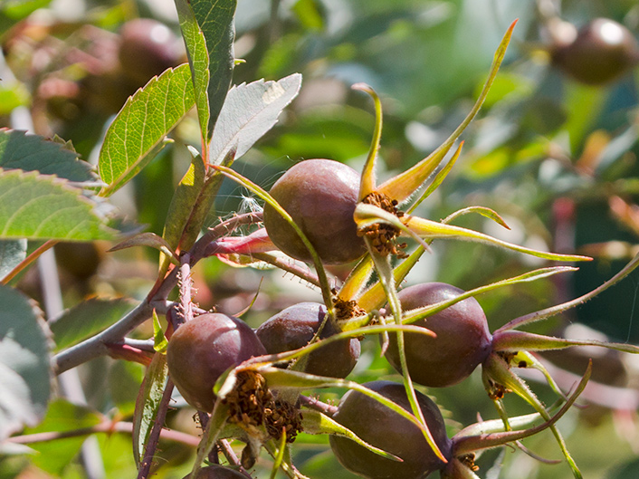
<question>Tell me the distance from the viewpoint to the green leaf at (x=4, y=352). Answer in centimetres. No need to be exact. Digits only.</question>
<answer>14</answer>
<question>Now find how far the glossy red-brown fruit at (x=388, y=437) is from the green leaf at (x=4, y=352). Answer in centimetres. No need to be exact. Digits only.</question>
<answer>5</answer>
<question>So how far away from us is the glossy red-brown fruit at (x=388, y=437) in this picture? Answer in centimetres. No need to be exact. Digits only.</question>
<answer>17</answer>
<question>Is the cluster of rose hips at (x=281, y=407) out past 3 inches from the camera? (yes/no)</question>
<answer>Yes</answer>
